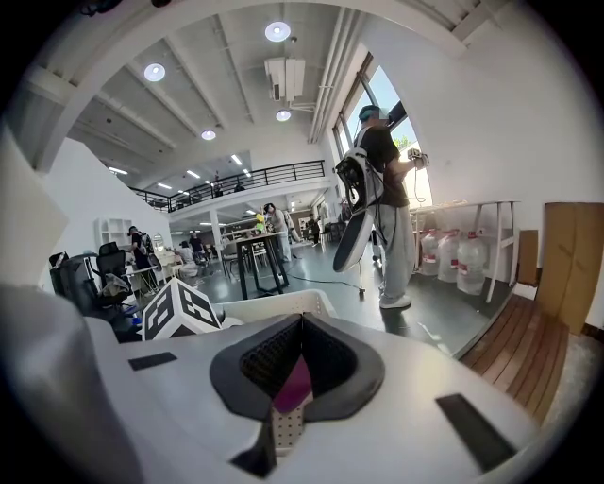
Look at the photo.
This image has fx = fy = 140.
Along the camera's viewing axis, the spot at [394, 215] is 0.8 m out.
The estimated depth of the spot at [387, 152] from the camera is 0.7 m.
Of the spot at [411, 332] and the spot at [323, 169], the camera is closer to the spot at [411, 332].
When the spot at [361, 285] and the spot at [321, 159] are compared by distance to the camera, the closer is the spot at [361, 285].
